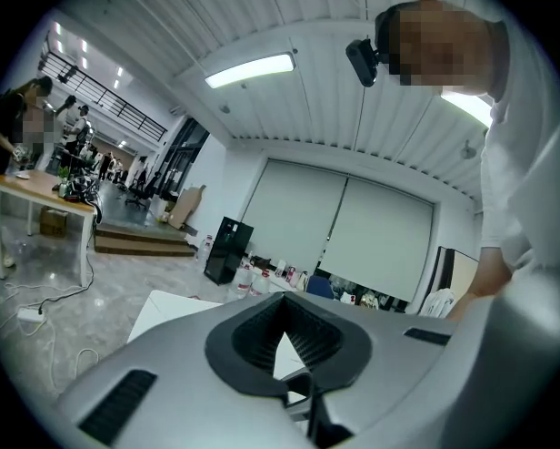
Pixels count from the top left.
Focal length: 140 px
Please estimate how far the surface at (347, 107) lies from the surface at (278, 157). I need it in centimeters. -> 179.4 cm
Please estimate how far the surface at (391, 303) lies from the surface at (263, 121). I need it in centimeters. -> 415.8 cm
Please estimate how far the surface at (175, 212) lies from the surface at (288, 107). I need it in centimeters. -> 357.0 cm
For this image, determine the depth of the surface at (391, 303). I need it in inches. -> 72.1 in
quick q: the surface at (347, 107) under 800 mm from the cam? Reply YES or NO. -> NO
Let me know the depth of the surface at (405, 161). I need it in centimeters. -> 174.7 cm
